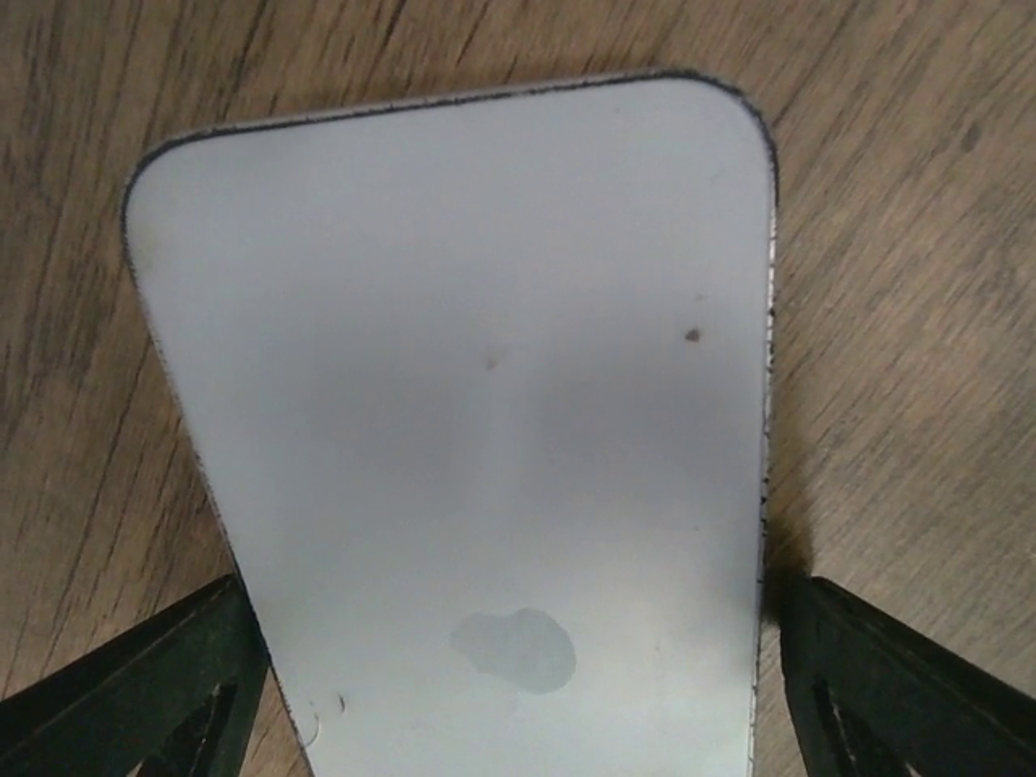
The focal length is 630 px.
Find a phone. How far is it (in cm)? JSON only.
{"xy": [486, 405], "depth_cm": 7.6}
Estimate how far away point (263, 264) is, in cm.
6.9
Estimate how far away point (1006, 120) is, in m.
0.069
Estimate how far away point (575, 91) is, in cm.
6.4
